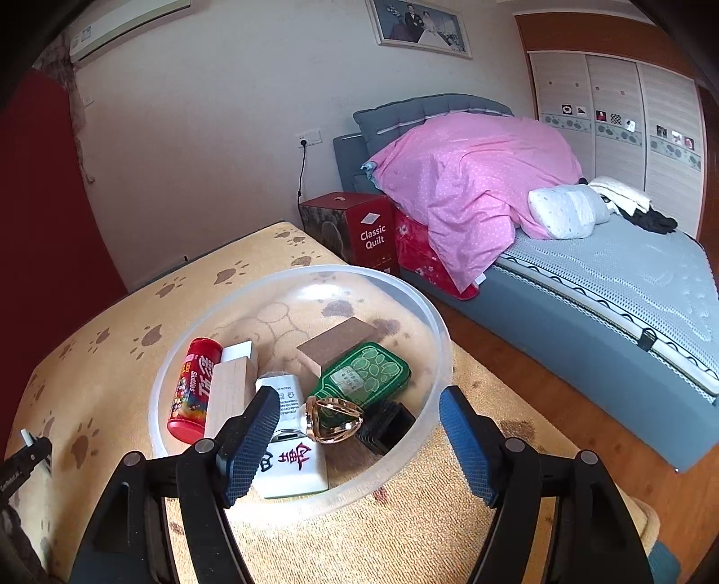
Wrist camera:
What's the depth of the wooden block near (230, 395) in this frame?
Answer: 15.9 centimetres
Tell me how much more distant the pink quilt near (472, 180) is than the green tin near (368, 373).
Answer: 72.2 centimetres
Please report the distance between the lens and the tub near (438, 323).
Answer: 17.8 centimetres
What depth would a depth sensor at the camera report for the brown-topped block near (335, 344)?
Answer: 19.5 centimetres
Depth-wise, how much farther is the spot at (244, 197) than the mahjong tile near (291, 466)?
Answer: 129.2 centimetres
